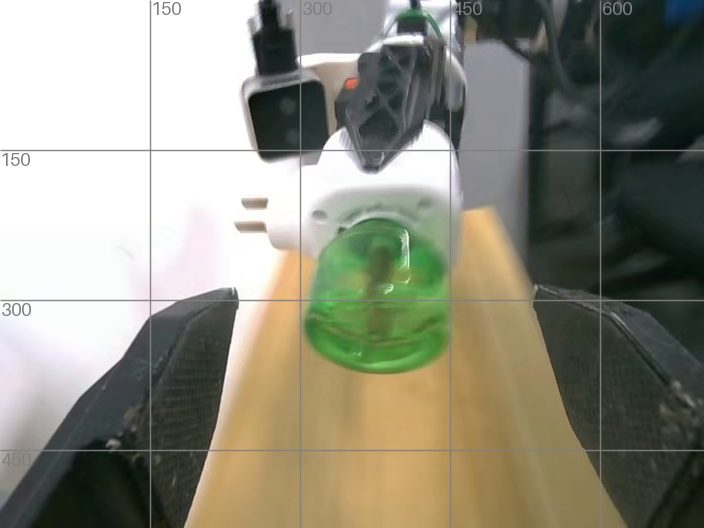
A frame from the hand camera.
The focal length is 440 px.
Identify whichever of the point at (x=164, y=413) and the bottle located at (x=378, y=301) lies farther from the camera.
The bottle located at (x=378, y=301).
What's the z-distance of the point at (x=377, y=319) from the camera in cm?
11.7 cm.
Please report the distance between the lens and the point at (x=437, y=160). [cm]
13.6 cm.
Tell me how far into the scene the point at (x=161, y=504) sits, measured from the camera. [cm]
6.3 cm.
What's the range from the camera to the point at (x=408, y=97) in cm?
14.5 cm.
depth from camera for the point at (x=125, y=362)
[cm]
6.7 cm.
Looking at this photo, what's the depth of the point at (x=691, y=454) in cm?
5.8 cm.
